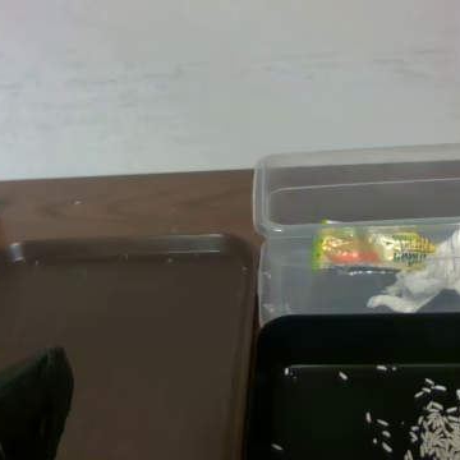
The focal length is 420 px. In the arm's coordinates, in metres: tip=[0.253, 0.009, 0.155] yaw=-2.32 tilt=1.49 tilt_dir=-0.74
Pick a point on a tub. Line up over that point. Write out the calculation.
Tub: at (284, 192)
Where the gripper would land: below the picture
Gap right in the picture ≈ 0.005 m
Gap up in the picture ≈ 0.285 m
Picture right, in the arm's axes = (cos(yaw), sin(yaw)) = (cos(-2.32), sin(-2.32)) = (-0.681, -0.732)
Picture up, in the arm's axes = (-sin(yaw), cos(yaw)) = (0.732, -0.681)
Move = gap right × picture right + gap up × picture up = 0.005 × (-0.681, -0.732) + 0.285 × (0.732, -0.681) = (0.205, -0.198) m
New position = tip + move = (0.253, 0.009) + (0.205, -0.198) = (0.458, -0.189) m
Length of the move = √(0.205² + (-0.198)²) = 0.285 m
Lined up before the move (within 0.02 m)? 0.285 ≥ 0.02, so no
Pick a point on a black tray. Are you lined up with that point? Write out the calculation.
Black tray: at (375, 339)
Where the gripper would land: below the picture
Gap right in the picture ≈ 0.061 m
Gap up in the picture ≈ 0.150 m
Picture right, in the arm's axes = (cos(yaw), sin(yaw)) = (cos(-2.32), sin(-2.32)) = (-0.681, -0.732)
Picture up, in the arm's axes = (-sin(yaw), cos(yaw)) = (0.732, -0.681)
Move = gap right × picture right + gap up × picture up = 0.061 × (-0.681, -0.732) + 0.150 × (0.732, -0.681) = (0.068, -0.147) m
New position = tip + move = (0.253, 0.009) + (0.068, -0.147) = (0.321, -0.138) m
Length of the move = √(0.068² + (-0.147)²) = 0.162 m
Lined up (within 0.02 m)? 0.162 ≥ 0.02, so no
